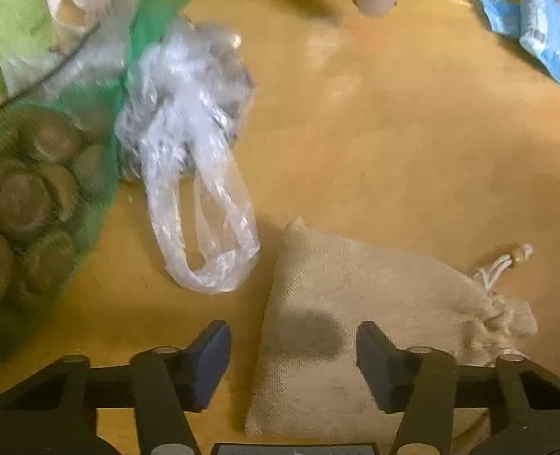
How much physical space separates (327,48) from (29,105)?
0.195 meters

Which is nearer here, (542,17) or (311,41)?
(311,41)

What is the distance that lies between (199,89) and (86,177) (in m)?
0.072

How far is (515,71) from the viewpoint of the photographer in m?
0.309

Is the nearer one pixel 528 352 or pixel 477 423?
pixel 477 423

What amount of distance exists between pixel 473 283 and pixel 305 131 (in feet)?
0.406

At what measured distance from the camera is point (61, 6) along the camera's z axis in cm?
24.0

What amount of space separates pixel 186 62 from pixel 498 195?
0.202m

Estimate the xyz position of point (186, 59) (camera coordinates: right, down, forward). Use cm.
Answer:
(-4.9, -8.7, 19.9)

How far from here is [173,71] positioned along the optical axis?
0.194 m

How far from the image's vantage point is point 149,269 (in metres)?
0.184

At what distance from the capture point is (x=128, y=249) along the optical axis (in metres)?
0.186

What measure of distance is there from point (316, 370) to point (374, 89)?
18.4cm

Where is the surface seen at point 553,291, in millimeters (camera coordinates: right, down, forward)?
(169, 39, 216)

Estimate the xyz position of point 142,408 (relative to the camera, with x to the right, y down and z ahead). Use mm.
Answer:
(-28, 36, 74)

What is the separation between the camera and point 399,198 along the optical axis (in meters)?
0.224

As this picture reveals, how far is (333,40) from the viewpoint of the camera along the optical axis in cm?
27.5

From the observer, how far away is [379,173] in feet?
0.754

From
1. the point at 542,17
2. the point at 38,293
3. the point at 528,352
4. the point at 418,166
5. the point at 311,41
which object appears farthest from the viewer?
the point at 542,17

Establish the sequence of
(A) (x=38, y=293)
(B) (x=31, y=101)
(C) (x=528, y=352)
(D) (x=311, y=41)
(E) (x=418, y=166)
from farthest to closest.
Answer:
(D) (x=311, y=41) → (E) (x=418, y=166) → (C) (x=528, y=352) → (B) (x=31, y=101) → (A) (x=38, y=293)

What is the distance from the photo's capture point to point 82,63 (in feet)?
0.643

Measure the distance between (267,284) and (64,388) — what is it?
0.366 ft

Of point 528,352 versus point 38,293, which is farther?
point 528,352
